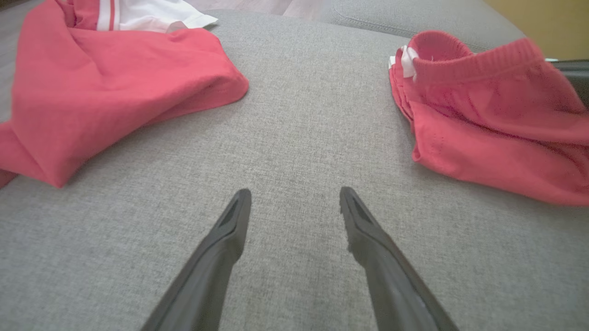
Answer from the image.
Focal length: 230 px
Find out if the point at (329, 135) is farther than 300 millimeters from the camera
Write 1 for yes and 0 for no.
0
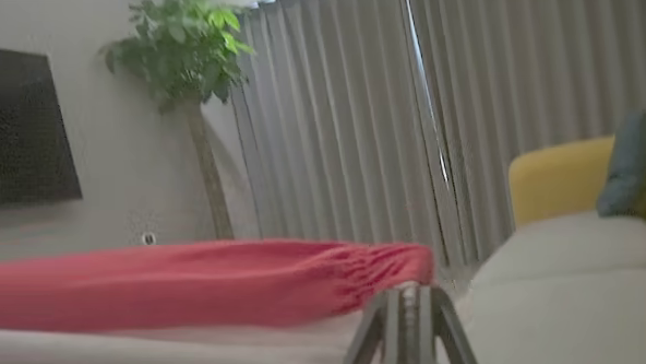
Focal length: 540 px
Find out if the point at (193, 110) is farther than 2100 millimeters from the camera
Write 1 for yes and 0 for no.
1
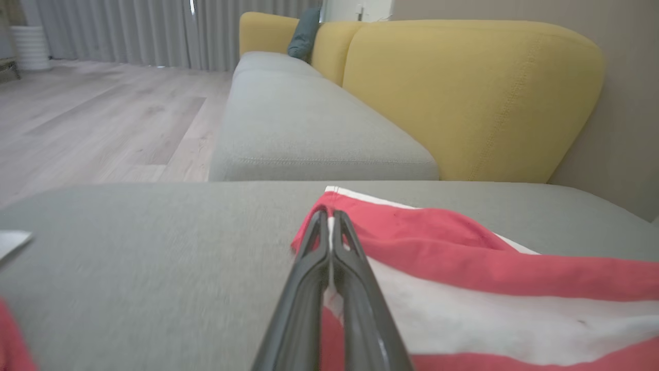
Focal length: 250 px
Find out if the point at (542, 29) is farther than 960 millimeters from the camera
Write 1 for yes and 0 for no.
0
